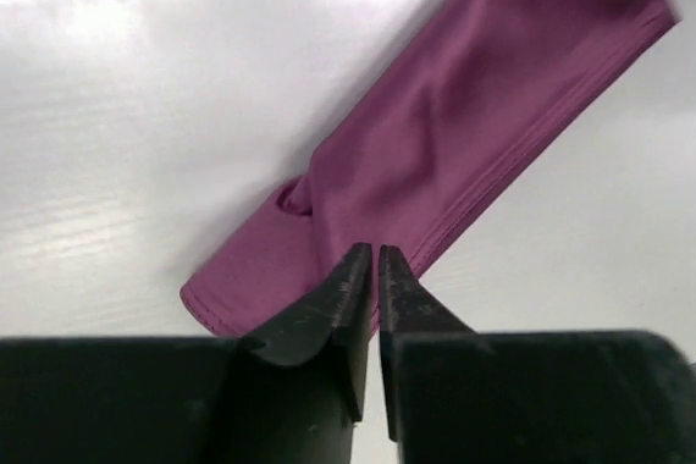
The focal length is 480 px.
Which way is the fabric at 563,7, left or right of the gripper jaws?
Hmm, right.

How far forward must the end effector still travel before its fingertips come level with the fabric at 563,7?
Around 0.117 m to go.

